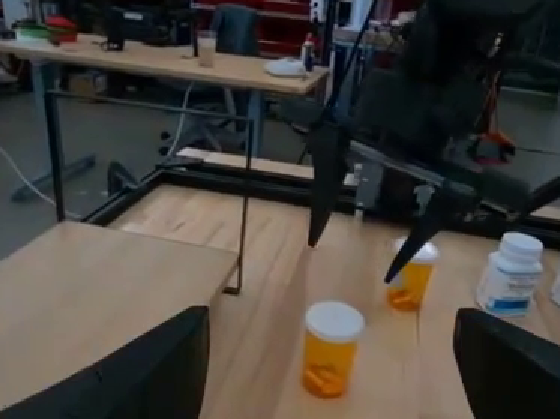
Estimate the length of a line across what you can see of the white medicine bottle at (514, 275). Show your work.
Actual size: about 5.3 cm
Opposite edges: (487, 266), (536, 284)
Apparent size = sqrt((536 - 487)^2 + (284 - 266)^2) = 52 px
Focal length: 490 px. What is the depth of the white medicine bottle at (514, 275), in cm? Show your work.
Distance from the camera = focal length * actual size / apparent size = 490 * 5.3 / 52 = 49.9 cm
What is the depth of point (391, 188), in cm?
70.7
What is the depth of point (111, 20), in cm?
232.9
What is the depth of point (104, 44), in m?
2.442
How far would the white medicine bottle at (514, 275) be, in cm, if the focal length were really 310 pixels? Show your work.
Distance from the camera = focal length * actual size / apparent size = 310 * 5.3 / 52 = 31.6 cm
